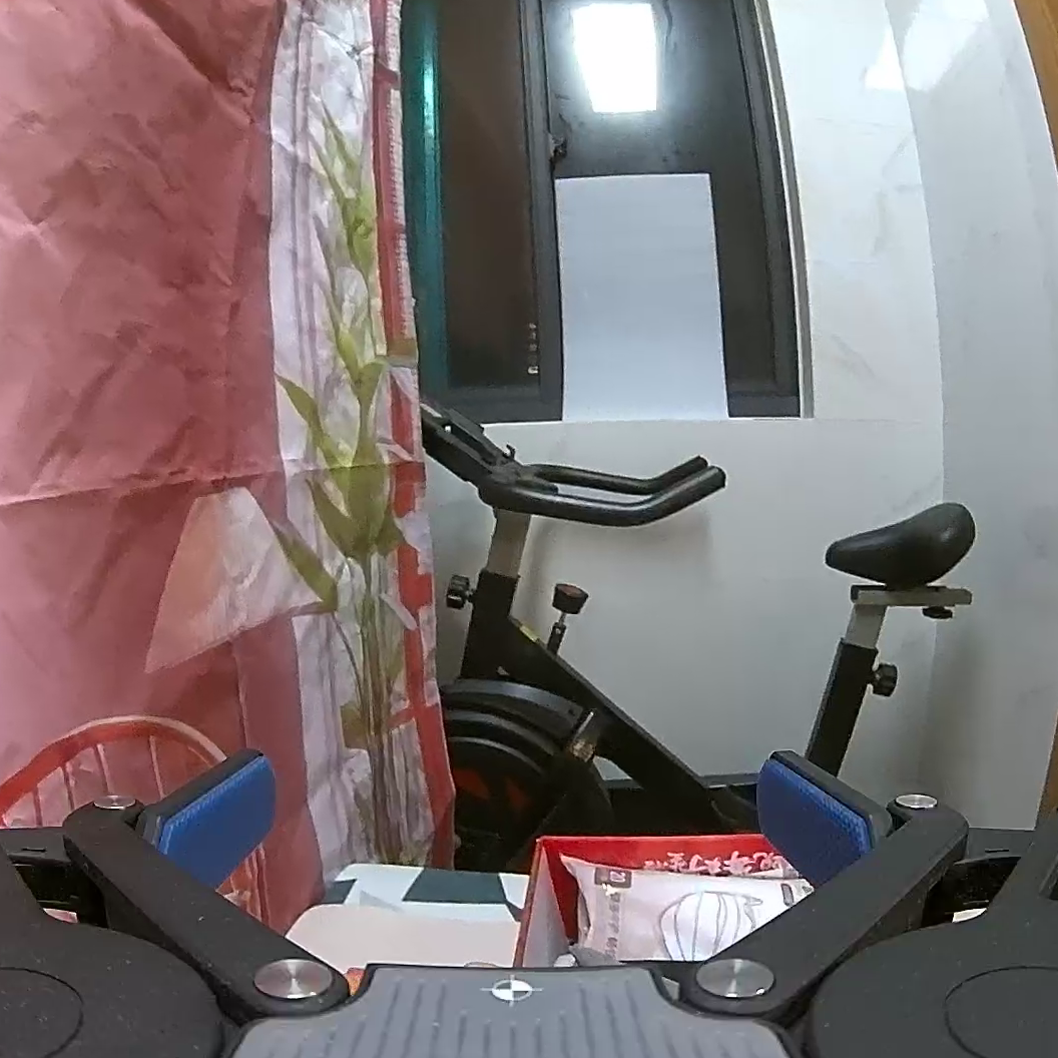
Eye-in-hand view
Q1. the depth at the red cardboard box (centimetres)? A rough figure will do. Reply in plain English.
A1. About 56 cm.

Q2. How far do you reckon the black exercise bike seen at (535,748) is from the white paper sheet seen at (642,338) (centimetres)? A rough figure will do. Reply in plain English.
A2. They're about 83 cm apart.

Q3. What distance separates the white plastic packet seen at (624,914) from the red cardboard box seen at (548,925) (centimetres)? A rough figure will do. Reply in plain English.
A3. Best guess: 7 cm.

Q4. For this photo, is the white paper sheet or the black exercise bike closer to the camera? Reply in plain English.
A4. The black exercise bike is the nearer one.

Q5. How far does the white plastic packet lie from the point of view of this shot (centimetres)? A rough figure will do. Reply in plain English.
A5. Estimated at 53 cm.

